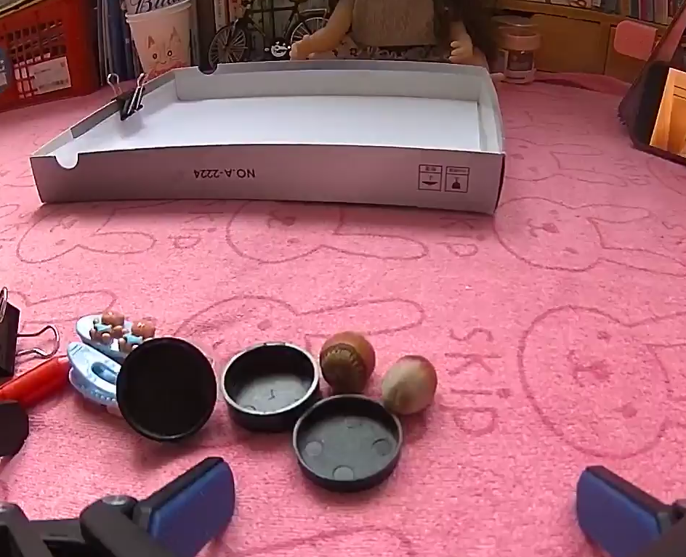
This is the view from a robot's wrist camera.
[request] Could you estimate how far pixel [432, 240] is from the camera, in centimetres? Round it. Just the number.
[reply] 27
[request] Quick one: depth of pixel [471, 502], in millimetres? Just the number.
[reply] 146
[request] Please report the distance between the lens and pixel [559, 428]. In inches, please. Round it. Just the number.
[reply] 7
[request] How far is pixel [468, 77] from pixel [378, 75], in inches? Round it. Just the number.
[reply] 3
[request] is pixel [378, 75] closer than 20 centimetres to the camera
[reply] no
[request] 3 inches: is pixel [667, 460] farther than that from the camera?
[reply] yes
